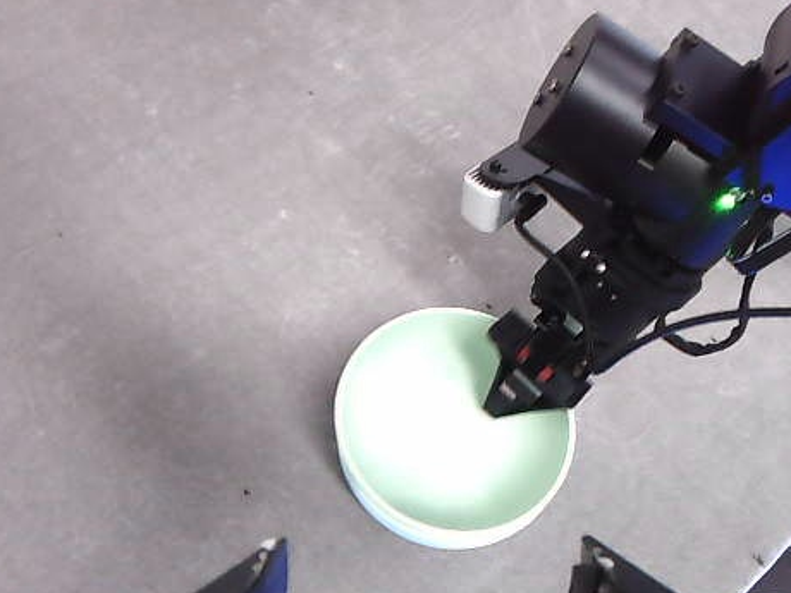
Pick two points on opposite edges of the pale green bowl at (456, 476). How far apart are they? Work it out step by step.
Physical size ≈ 14.3 cm
Edges: (367, 339), (523, 527)
Size in the image = √((523 − 367)² + (527 − 339)²) = 244 px
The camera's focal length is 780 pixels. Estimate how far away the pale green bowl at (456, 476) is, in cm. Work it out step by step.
Distance from the camera = focal length × physical size ÷ size in the image = 780 × 14.3 ÷ 244 = 45.7 cm
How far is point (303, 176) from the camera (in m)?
0.61
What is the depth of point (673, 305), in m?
0.37
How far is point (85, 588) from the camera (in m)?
0.46
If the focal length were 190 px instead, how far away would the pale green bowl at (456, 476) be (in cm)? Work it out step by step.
Distance from the camera = focal length × physical size ÷ size in the image = 190 × 14.3 ÷ 244 = 11.1 cm
